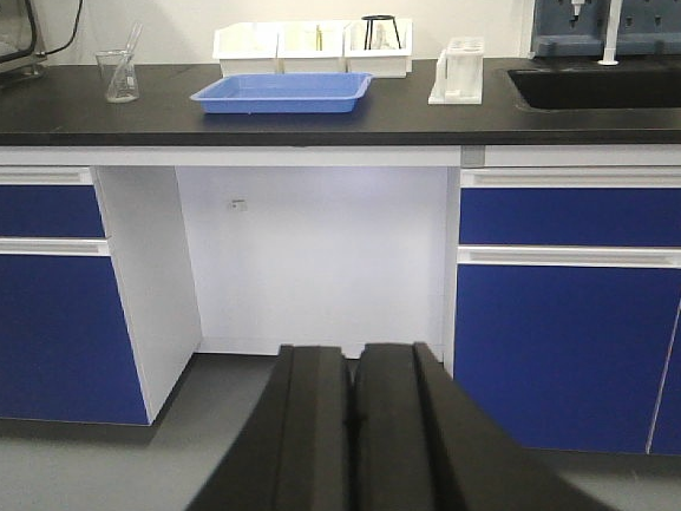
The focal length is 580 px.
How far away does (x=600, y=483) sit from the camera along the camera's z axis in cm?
122.8

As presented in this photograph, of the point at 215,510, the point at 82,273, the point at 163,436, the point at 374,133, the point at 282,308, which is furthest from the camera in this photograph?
the point at 282,308

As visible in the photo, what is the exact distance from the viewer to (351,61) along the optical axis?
1.357 m

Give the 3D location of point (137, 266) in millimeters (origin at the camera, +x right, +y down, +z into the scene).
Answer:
(-433, 22, 1264)

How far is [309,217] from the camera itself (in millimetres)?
1455

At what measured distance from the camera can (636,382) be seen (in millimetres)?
1114

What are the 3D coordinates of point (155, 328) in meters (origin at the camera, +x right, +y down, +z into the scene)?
(-0.427, 0.169, 1.371)

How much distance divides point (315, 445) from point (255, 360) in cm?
163.6

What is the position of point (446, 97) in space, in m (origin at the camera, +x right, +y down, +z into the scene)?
(0.203, -0.302, 1.102)

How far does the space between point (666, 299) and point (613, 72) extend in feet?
1.965

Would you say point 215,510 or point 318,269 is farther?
point 318,269

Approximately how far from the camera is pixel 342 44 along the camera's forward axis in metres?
1.348

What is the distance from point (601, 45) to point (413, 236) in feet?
2.161

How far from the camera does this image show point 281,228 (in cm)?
148.0

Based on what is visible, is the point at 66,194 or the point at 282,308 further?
the point at 282,308

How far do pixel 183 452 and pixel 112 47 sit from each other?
45.41 inches

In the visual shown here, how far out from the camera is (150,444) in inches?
55.76

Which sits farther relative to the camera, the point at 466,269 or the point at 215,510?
the point at 466,269

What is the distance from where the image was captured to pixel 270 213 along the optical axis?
1463mm

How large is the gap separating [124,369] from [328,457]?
1.311 meters

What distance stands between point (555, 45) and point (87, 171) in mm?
1119

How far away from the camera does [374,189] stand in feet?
4.585

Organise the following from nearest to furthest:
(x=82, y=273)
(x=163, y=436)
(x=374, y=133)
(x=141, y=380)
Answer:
(x=374, y=133) → (x=82, y=273) → (x=141, y=380) → (x=163, y=436)
